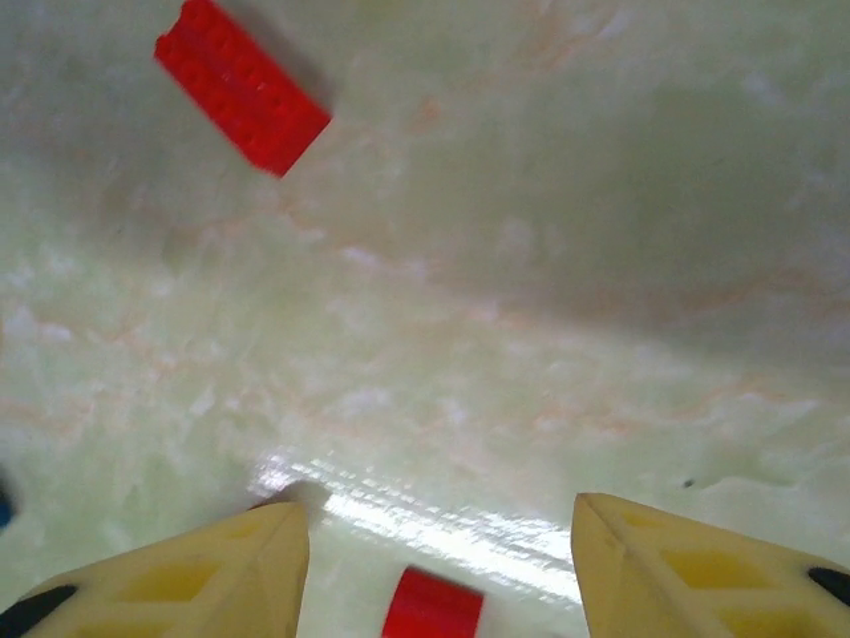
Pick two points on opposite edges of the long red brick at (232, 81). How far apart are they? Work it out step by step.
Actual size ≈ 6.5 cm
Edge pixels: (174, 24), (303, 151)
Size in pixels = sqrt((303 - 174)^2 + (151 - 24)^2) = 181 px
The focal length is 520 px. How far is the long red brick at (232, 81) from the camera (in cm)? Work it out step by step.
Distance from the camera = focal length * actual size / size in pixels = 520 * 6.5 / 181 = 18.7 cm
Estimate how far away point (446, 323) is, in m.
0.190
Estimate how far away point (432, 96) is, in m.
0.188
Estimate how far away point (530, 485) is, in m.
0.184
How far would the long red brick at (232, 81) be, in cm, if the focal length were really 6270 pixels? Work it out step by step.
Distance from the camera = focal length * actual size / size in pixels = 6270 * 6.5 / 181 = 225.2 cm
